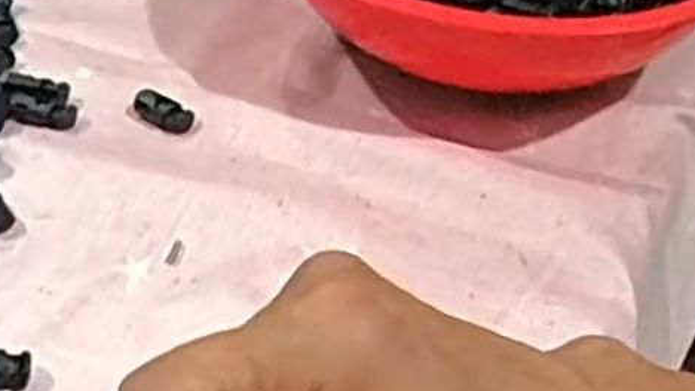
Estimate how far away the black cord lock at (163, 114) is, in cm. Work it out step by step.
Edge pixels: (134, 97), (192, 127)
True size ≈ 2.9 cm
Size in pixels = sqrt((192 - 134)^2 + (127 - 97)^2) = 65 px
Focal length ≈ 1100 px
Distance from the camera = focal length * true size / size in pixels = 1100 * 2.9 / 65 = 49.1 cm
